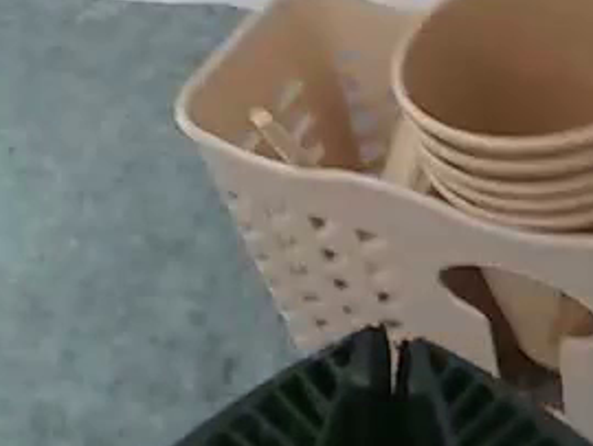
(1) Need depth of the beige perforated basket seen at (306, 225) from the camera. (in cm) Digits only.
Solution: 28.5
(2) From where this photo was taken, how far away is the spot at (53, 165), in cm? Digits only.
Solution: 50.9
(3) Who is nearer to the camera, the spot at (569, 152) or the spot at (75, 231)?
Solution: spot at (569, 152)
